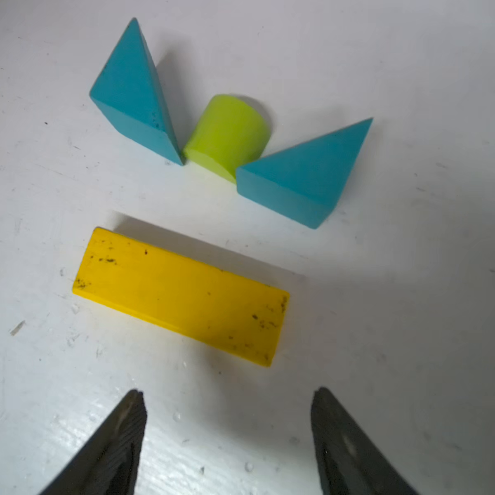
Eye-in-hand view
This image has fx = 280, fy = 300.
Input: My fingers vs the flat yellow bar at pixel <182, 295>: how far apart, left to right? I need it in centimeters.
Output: 2.0cm left
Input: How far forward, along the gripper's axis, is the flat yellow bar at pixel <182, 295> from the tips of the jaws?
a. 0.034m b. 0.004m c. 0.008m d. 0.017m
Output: a
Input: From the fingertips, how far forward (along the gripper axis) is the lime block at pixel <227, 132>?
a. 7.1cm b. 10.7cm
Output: a
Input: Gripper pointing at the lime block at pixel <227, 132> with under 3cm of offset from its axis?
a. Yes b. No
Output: b
